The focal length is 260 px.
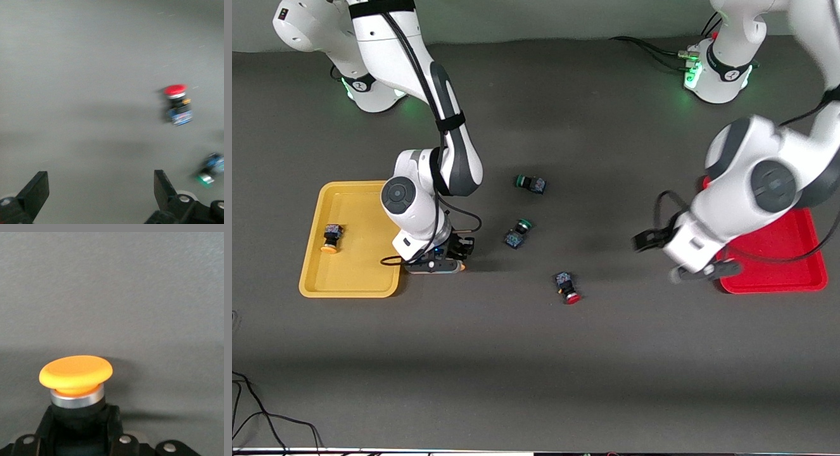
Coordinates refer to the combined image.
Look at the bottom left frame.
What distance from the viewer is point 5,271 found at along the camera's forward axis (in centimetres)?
15.9

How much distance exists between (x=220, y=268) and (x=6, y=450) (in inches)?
6.02

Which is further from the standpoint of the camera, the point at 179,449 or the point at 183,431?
the point at 183,431

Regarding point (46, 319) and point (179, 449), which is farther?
point (46, 319)

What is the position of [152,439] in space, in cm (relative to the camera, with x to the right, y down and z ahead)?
(2.7, 6.3, 17.4)

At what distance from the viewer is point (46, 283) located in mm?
160

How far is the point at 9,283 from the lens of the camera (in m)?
0.160

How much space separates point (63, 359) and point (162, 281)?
7.7cm

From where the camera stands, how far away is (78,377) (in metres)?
0.132

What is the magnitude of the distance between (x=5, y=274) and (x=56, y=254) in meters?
0.036

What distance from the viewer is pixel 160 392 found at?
0.169m

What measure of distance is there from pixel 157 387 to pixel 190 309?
0.054 metres

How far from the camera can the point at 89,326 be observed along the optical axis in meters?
0.163

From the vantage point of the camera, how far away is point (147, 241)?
0.506 ft

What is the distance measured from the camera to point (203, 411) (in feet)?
0.558

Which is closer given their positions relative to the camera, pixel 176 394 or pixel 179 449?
pixel 179 449

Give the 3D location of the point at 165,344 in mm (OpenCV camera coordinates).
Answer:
(33, 0, 164)

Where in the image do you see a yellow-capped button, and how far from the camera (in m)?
(75, 374), 0.135 m
